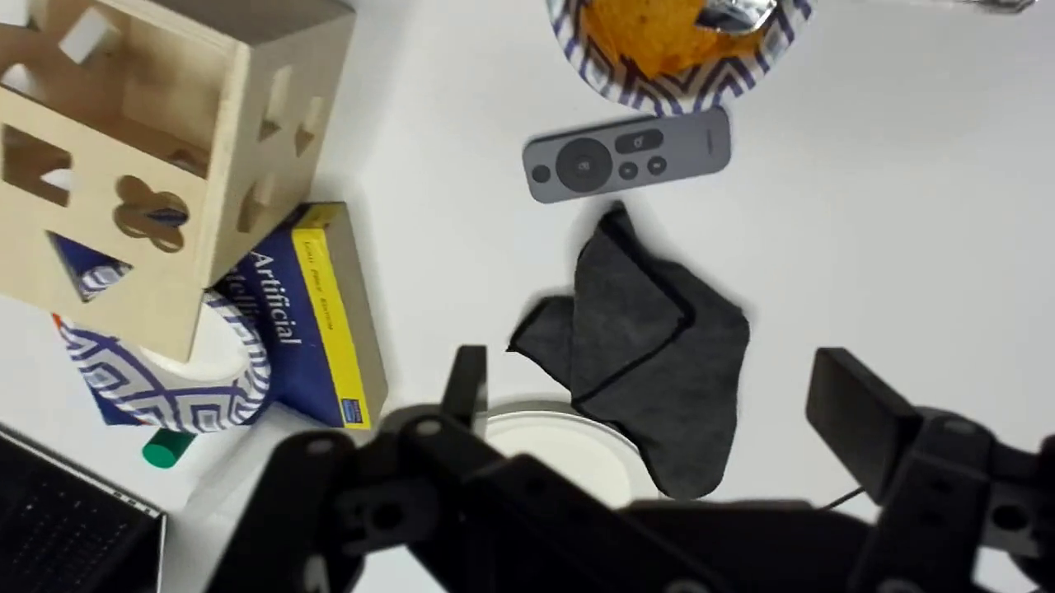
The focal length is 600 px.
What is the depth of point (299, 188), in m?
0.43
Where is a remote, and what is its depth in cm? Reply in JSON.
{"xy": [627, 154], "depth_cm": 41.9}
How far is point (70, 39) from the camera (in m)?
0.36
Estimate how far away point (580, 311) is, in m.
0.44
